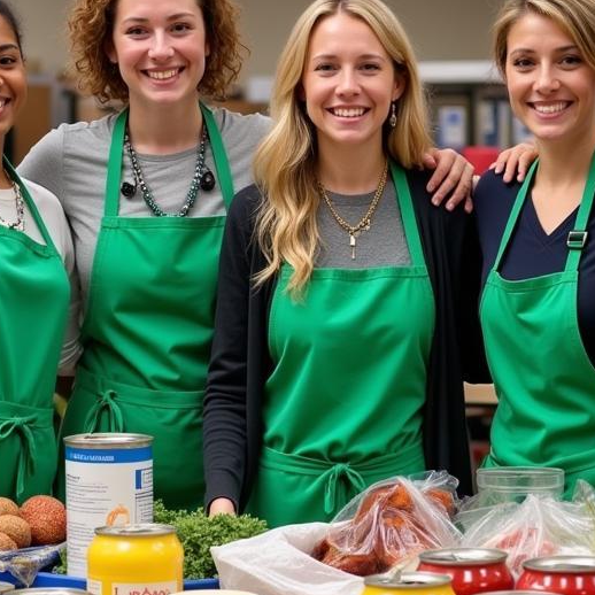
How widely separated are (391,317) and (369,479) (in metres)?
0.26

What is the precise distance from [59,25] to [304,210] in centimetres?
857

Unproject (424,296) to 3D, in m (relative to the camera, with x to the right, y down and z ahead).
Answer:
(0.20, 0.00, 3.00)

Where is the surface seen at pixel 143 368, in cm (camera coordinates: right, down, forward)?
(-26, 12, 313)

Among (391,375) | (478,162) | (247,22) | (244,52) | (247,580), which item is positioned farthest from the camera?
(247,22)

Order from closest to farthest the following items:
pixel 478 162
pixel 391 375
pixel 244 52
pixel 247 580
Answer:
pixel 247 580
pixel 391 375
pixel 244 52
pixel 478 162

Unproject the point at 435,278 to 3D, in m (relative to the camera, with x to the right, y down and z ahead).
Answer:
(0.22, -0.03, 3.03)

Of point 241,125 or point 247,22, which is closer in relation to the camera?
point 241,125

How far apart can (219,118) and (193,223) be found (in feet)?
0.82

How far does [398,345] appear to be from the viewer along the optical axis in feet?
9.73

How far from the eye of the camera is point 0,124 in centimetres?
307

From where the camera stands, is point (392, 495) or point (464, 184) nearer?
point (392, 495)

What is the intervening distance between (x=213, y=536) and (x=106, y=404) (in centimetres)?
85

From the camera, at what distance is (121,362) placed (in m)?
3.17

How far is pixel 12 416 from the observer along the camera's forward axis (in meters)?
3.01

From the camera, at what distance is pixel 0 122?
10.1 ft

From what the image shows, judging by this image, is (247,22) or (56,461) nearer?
(56,461)

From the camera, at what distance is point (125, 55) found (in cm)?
314

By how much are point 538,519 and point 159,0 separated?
125cm

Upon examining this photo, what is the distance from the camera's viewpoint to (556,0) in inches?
115

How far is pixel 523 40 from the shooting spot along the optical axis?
116 inches

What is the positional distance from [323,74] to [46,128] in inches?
167

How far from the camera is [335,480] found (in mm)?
2925
